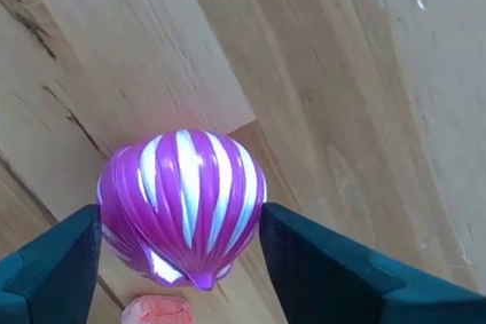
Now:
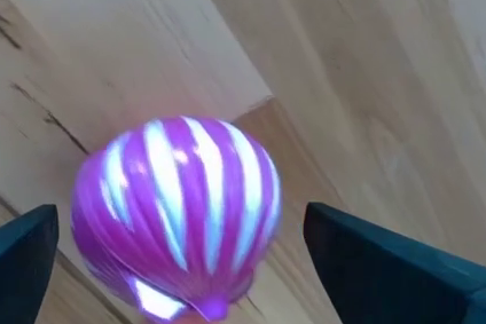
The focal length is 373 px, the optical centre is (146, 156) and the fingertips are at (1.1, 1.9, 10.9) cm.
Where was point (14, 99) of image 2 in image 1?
[43, 98]
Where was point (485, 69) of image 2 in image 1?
[421, 117]
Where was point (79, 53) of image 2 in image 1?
[103, 67]
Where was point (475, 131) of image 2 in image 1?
[408, 165]
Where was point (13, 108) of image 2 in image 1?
[41, 105]
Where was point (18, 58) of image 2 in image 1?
[52, 66]
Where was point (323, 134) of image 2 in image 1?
[292, 154]
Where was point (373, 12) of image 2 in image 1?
[340, 64]
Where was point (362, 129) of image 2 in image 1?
[323, 155]
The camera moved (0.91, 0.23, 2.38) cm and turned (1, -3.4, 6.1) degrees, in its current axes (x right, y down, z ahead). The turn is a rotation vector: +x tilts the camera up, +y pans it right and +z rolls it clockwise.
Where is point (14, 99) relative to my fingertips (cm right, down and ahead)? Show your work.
Same point in image 1: (43, 98)
Lens distortion: small
Without the rotation = (43, 98) rotated by (-1, 3.4, -6.1) degrees = (62, 115)
Parallax in x = 62 - 14 = 48 px
Pixels from centre = 62 - 146 = -84 px
Depth = (focal length · move right - pixels from centre · move ahead) / parallax = (373 · 0.91 - (-84) · 2.38) / 48 = (339.43 - (-199.92)) / 48 = 539.35 / 48 = 11.2 cm
Right of the camera = (x - centre x) · depth / focal length = (14 - 146) · 11.2 / 373 = -4.0 cm
Down from the camera = (y - centre y) · depth / focal length = (99 - 156) · 11.2 / 373 = -1.7 cm
Offset = (right, down, depth) - fingertips = (-4.0, -1.7, 11.2) - (1.1, 1.9, 10.9) = (-5.1, -3.6, 0.3) cm
Would closing now pinch that exact spot? no
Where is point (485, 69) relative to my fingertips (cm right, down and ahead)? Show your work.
Same point in image 1: (421, 117)
Lens distortion: small
Without the rotation = (421, 117) rotated by (-1, 3.4, -6.1) degrees = (450, 90)
Parallax in x = 450 - 485 = -35 px
Pixels from centre = 450 - 146 = 304 px
Depth = (focal length · move right - pixels from centre · move ahead) / parallax = (373 · 0.91 - 304 · 2.38) / (-35) = (339.43 - 723.52) / (-35) = -384.09 / (-35) = 11.0 cm
Right of the camera = (x - centre x) · depth / focal length = (485 - 146) · 11.0 / 373 = 10.0 cm
Down from the camera = (y - centre y) · depth / focal length = (69 - 156) · 11.0 / 373 = -2.6 cm
Offset = (right, down, depth) - fingertips = (10.0, -2.6, 11.0) - (1.1, 1.9, 10.9) = (8.9, -4.5, 0.1) cm
Would closing now pinch that exact spot? no
